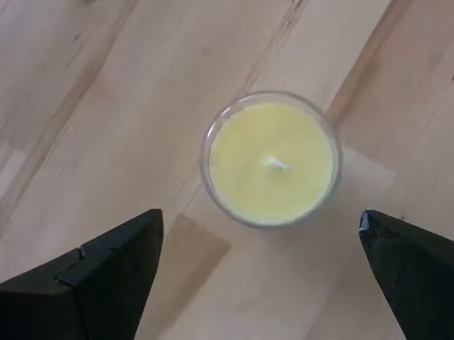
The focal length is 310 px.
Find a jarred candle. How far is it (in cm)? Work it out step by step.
Pixel: (271, 157)
Endpoints: (211, 195), (327, 125)
Apparent size = sqrt((327 - 211)**2 + (195 - 125)**2) = 135 px
Real size ~ 5.2 cm
Distance = focal length * real size / apparent size = 310 * 5.2 / 135 = 11.9 cm
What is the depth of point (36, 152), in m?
0.174
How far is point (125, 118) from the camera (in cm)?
16.9
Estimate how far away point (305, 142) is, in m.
0.117
